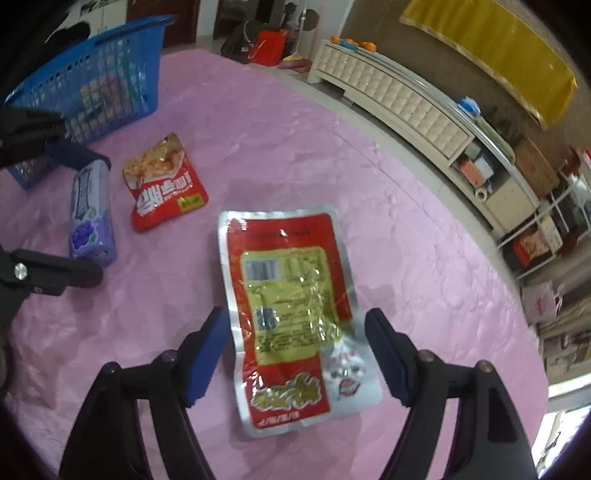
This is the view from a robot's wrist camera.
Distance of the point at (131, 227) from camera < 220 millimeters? yes
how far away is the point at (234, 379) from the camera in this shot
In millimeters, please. about 93 millimeters
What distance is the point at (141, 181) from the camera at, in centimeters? about 12.7 centimeters
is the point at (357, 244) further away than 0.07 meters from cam yes
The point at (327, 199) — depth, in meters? about 0.159 meters
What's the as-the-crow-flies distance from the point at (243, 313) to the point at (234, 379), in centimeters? about 3.4 centimeters
